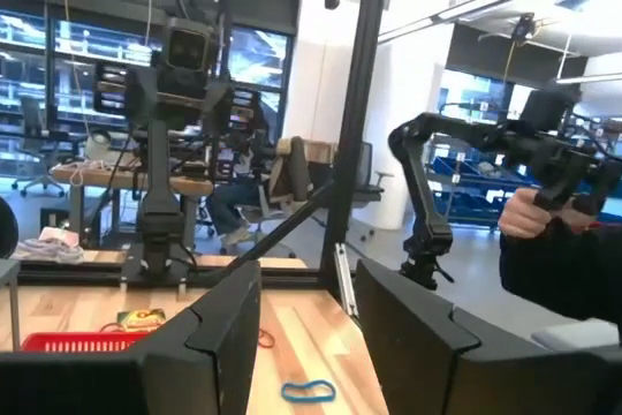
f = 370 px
The fingertips would come level with the blue clip after a forward move of twenty-nine centimetres.
In the end effector frame, the vertical misalignment between the approach axis and the blue clip is thirty-three centimetres down.
